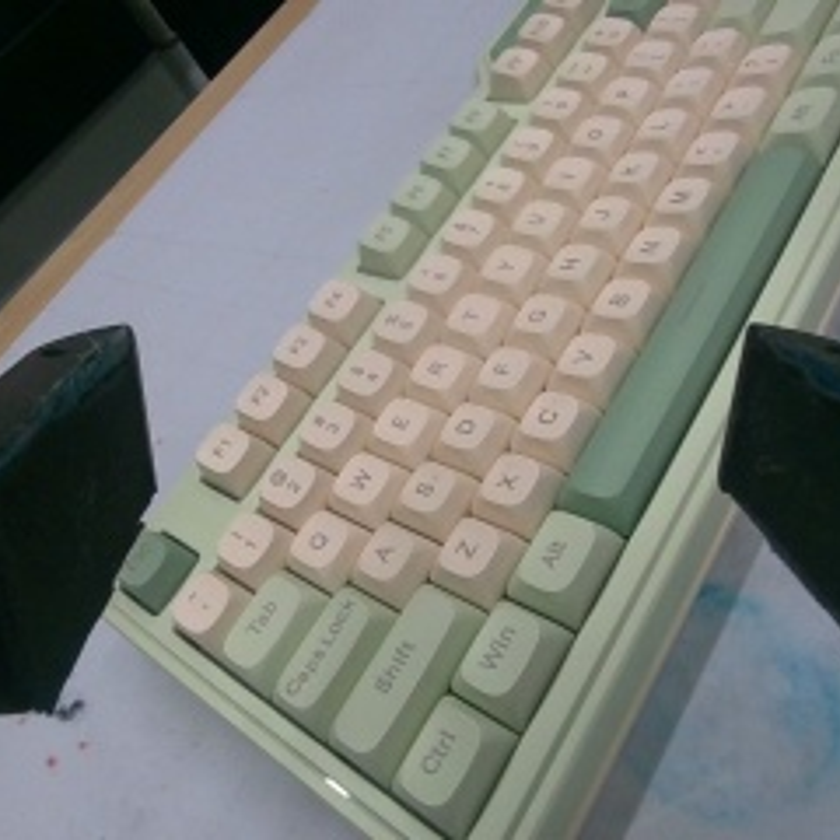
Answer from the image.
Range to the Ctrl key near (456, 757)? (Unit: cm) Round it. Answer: I'd estimate 15 cm.
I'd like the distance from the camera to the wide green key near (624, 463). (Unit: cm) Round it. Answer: The camera is 17 cm from the wide green key near (624, 463).
